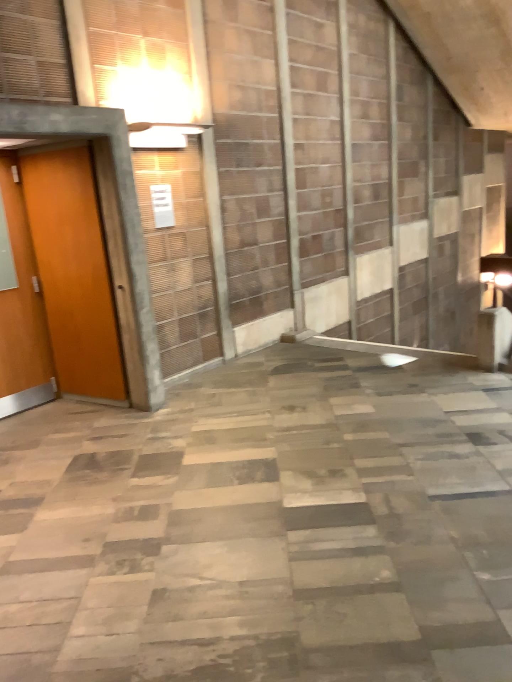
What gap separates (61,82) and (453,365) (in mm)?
3824

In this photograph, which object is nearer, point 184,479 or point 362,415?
point 184,479

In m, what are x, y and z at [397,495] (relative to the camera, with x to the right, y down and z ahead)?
(0.75, 0.85, 2.96)

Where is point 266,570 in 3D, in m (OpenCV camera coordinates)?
(0.05, 1.04, 2.47)

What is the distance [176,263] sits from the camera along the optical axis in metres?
4.95

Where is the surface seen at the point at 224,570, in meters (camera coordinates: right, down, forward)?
(-0.14, 1.05, 2.49)

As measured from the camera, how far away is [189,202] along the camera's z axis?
16.1 feet

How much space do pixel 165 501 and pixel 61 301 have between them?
85.8 inches

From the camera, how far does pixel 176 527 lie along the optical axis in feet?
9.30

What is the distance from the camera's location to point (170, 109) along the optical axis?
4.75 metres

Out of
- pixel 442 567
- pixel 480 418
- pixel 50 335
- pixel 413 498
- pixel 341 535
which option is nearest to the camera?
pixel 442 567

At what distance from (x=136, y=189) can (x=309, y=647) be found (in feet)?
11.9

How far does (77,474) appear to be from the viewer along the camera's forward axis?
11.5 ft

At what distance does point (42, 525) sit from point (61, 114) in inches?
101

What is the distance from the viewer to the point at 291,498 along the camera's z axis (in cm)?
303

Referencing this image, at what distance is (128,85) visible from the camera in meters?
4.43

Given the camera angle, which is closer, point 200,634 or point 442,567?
point 200,634

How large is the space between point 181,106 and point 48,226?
60.8 inches

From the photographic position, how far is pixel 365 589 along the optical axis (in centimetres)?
231

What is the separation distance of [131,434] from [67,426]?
0.59m

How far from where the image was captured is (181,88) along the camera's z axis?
4.81 m

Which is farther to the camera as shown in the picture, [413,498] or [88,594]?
[413,498]

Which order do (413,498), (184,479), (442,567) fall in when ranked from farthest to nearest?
1. (184,479)
2. (413,498)
3. (442,567)
